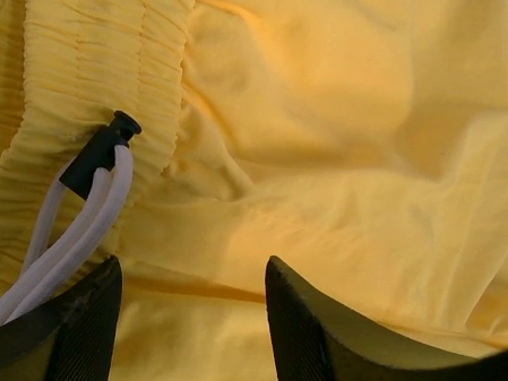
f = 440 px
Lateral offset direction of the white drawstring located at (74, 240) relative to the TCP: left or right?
Left.
